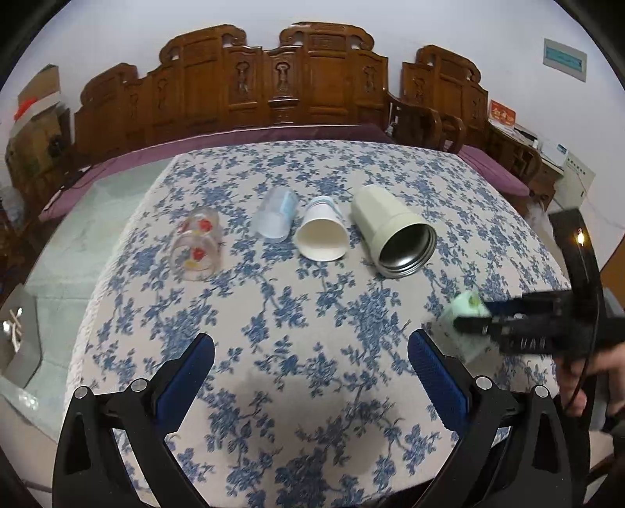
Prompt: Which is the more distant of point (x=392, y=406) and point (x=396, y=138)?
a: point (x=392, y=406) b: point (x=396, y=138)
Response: b: point (x=396, y=138)

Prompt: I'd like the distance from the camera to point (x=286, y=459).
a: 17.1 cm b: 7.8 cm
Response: a: 17.1 cm

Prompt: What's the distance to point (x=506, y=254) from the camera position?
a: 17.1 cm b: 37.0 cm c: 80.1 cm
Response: b: 37.0 cm

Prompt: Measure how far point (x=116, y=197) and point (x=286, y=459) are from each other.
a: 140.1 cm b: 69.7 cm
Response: b: 69.7 cm

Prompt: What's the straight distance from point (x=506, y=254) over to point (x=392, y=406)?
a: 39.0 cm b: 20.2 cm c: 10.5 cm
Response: a: 39.0 cm

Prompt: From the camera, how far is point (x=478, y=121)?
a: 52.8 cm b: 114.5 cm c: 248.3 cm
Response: b: 114.5 cm

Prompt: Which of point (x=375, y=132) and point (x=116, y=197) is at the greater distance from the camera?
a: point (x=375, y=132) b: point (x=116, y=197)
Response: a: point (x=375, y=132)

